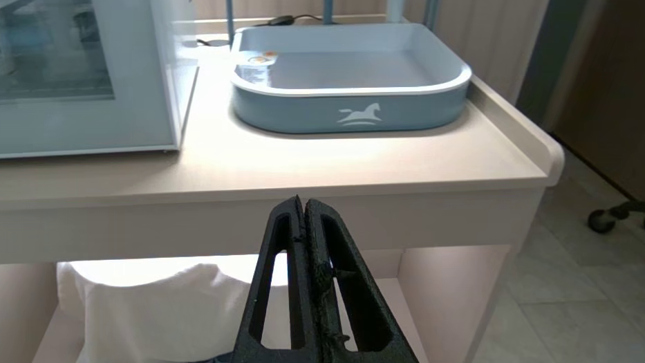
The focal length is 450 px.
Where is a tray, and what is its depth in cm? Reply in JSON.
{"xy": [355, 76], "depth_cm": 77.3}
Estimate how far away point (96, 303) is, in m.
0.769
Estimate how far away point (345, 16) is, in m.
1.001
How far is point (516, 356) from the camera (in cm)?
138.3
